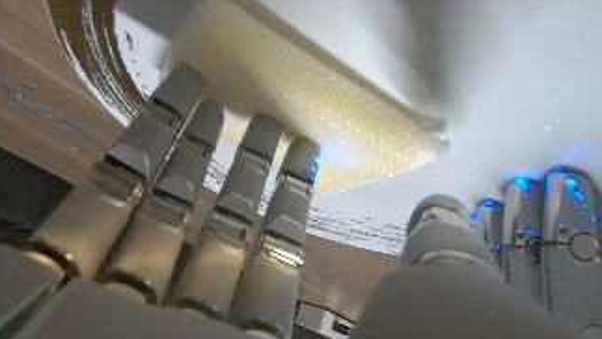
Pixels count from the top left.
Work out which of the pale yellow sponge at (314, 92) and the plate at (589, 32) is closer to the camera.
The plate is the nearer one.
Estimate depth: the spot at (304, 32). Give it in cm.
12.6 cm from the camera.
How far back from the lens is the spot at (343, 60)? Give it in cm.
13.1 cm or so.
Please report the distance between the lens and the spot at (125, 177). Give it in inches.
The spot at (125, 177) sits about 3.9 in away.
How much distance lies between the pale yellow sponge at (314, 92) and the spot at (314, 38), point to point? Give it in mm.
About 16 mm.
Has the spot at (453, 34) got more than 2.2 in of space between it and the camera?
yes
